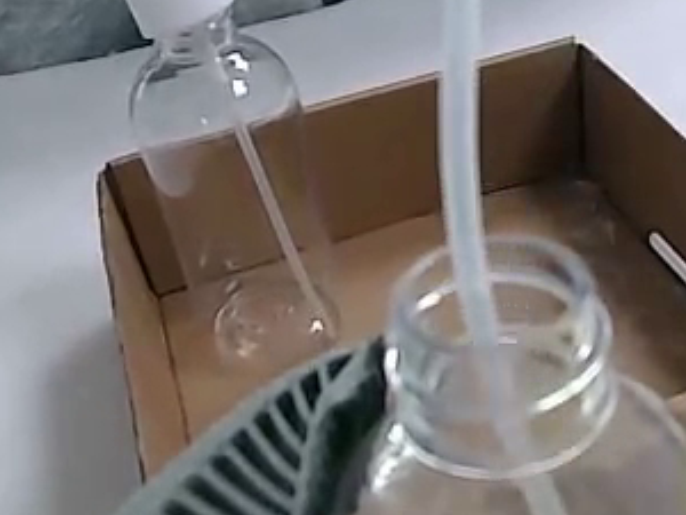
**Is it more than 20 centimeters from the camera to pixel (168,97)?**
yes

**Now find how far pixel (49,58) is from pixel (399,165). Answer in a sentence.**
The distance is about 24.1 centimeters.

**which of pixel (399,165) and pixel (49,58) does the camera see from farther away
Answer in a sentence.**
Pixel (49,58) is deeper.

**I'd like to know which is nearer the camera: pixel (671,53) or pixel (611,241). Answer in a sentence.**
Pretty sure it's pixel (611,241).

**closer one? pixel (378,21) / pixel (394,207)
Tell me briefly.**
Pixel (394,207), it seems.

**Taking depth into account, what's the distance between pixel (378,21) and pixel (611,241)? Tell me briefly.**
Looks like 20.3 centimeters.

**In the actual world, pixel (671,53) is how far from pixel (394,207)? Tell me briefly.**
~14.1 centimeters

